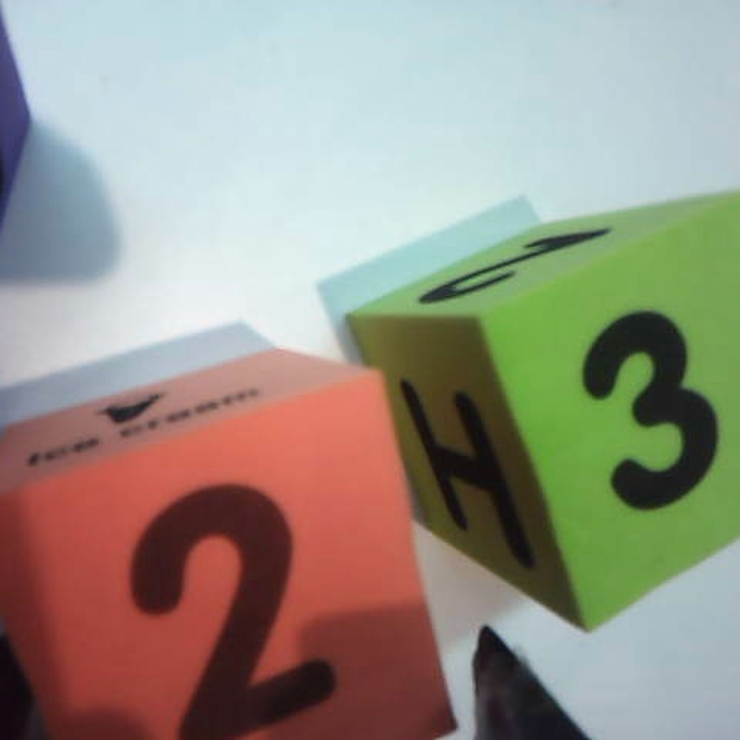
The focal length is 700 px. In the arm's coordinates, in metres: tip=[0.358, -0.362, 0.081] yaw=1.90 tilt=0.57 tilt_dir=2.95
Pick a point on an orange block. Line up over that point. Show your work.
Orange block: pixel (208, 572)
Spot straight below the gripper: (253, 652)
Offset right in the image ≈ -0.007 m
Offset up in the image ≈ 0.015 m
Image right, in the arm's axes = (cos(yaw), sin(yaw)) = (cos(1.90), sin(1.90)) = (-0.323, 0.946)
Image up, in the arm's axes = (-sin(yaw), cos(yaw)) = (-0.946, -0.323)
Move = offset right × image right + offset up × image up = -0.007 × (-0.323, 0.946) + 0.015 × (-0.946, -0.323) = (-0.012, -0.011) m
Goal = tip + move = (0.358, -0.362) + (-0.012, -0.011) = (0.346, -0.373) m
Length of the move = √((-0.012)² + (-0.011)²) = 0.016 m
Lined up before moving (within 0.02 m)? 0.016 < 0.02, so yes
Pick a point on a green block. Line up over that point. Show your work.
Green block: pixel (586, 433)
Spot straight below the gripper: (253, 652)
Offset right in the image ≈ 0.043 m
Offset up in the image ≈ 0.031 m
Image right, in the arm's axes = (cos(yaw), sin(yaw)) = (cos(1.90), sin(1.90)) = (-0.323, 0.946)
Image up, in the arm's axes = (-sin(yaw), cos(yaw)) = (-0.946, -0.323)
Move = offset right × image right + offset up × image up = 0.043 × (-0.323, 0.946) + 0.031 × (-0.946, -0.323) = (-0.043, 0.031) m
Goal = tip + move = (0.358, -0.362) + (-0.043, 0.031) = (0.315, -0.331) m
Length of the move = √((-0.043)² + 0.031²) = 0.053 m
Lined up before moving (within 0.02 m)? 0.053 ≥ 0.02, so no
